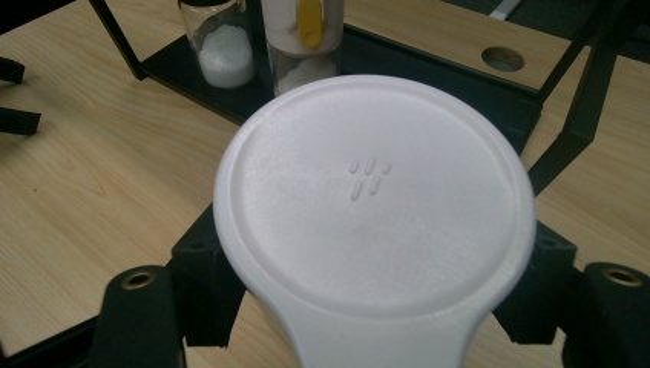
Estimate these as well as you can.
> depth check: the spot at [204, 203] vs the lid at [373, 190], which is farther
the spot at [204, 203]
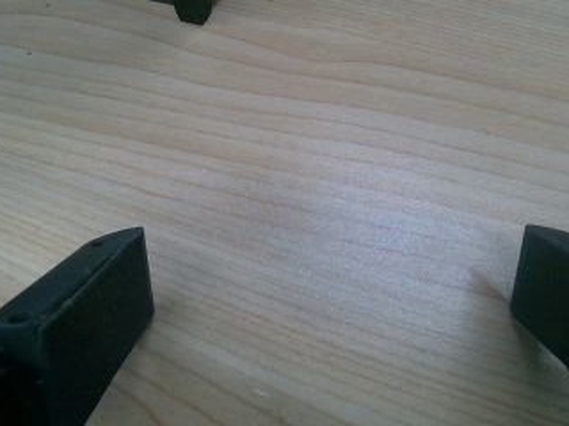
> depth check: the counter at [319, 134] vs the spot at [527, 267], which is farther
the counter at [319, 134]
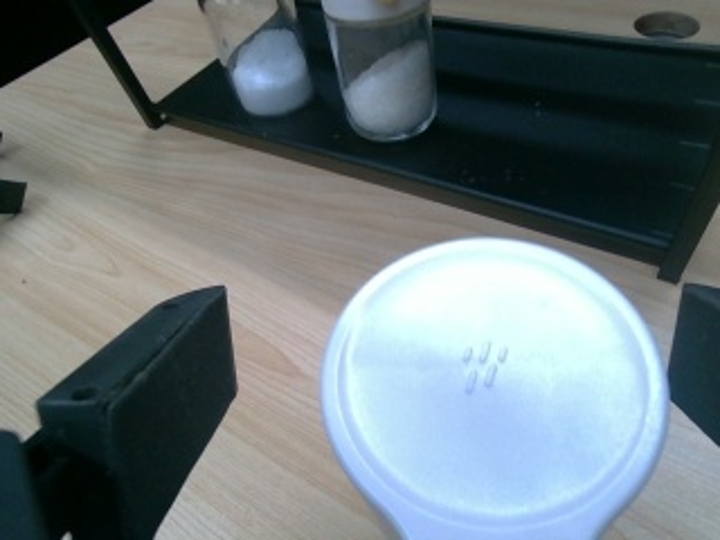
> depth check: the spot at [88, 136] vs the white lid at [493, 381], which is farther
the spot at [88, 136]
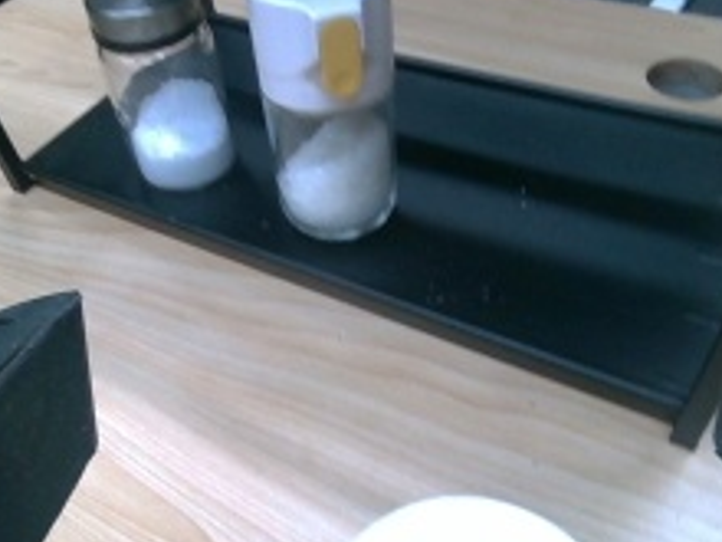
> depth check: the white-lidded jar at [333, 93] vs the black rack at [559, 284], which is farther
the black rack
